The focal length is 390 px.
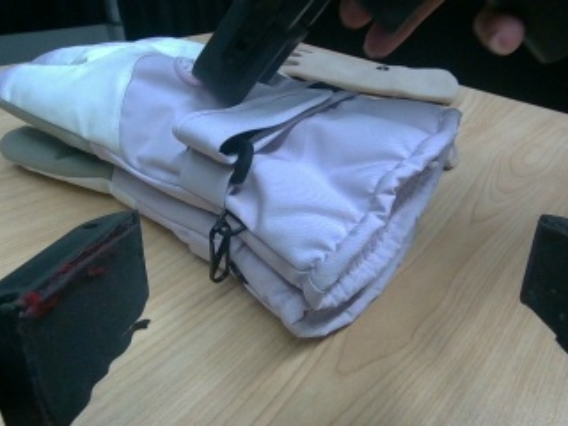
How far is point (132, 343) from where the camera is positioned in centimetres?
14.6

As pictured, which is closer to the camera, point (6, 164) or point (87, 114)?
point (87, 114)

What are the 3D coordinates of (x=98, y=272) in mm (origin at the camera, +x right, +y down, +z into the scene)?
(-33, 11, 69)

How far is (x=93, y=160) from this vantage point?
0.686ft

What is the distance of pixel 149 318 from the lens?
155 millimetres

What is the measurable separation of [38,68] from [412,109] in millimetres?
192

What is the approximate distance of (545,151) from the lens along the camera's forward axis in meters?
0.291

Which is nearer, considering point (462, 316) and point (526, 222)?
point (462, 316)

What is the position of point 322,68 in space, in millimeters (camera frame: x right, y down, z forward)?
(40, -149, 394)

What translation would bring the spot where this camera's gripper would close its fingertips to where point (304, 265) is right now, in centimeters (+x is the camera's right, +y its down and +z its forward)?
(-0.8, 1.0, 1.1)

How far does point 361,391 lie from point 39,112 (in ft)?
0.637

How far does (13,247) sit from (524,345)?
23.2cm

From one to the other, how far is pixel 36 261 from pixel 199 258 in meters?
0.121

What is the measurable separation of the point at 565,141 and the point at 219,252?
1.016 feet

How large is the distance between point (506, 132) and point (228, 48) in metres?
0.272

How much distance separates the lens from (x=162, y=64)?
0.173 meters

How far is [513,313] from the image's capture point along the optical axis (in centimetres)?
16.3

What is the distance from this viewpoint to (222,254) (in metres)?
0.154

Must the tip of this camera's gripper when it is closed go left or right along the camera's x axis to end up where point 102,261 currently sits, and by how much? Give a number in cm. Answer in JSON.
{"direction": "left", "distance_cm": 4.7}

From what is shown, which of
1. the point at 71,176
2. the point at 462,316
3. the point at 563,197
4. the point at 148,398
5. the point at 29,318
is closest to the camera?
the point at 29,318

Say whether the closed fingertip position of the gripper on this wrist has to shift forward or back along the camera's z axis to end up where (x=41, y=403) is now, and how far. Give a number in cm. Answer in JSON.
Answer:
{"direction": "back", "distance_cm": 5.5}

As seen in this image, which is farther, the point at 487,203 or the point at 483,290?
the point at 487,203

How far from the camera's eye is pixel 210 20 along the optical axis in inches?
31.01

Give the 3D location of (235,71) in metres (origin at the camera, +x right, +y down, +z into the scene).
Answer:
(-0.019, -0.054, 0.148)

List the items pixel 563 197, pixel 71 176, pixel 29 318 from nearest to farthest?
1. pixel 29 318
2. pixel 71 176
3. pixel 563 197

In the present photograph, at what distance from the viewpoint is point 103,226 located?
2.94 inches

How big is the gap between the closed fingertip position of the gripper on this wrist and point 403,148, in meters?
0.050
